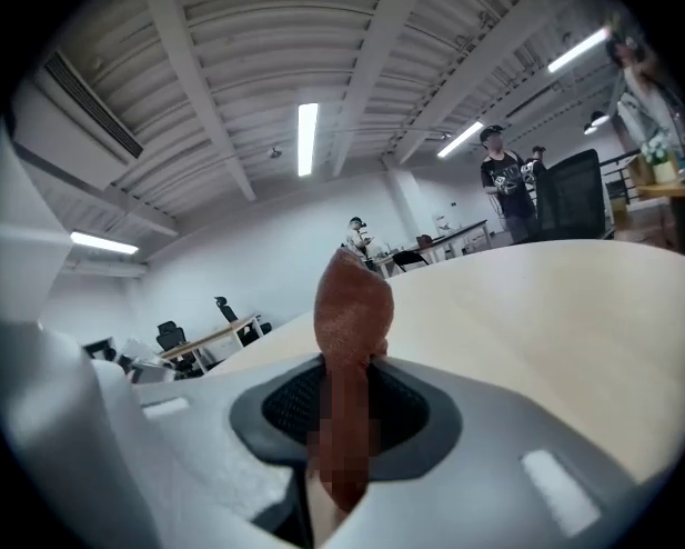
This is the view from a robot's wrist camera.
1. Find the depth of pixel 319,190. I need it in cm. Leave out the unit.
331.9
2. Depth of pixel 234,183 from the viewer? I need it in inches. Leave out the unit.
103.4
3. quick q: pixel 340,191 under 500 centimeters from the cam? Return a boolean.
True
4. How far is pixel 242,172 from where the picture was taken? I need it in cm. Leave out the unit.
216.5
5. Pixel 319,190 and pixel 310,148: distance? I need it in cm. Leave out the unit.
150.4
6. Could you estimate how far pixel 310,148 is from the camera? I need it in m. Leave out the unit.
1.827
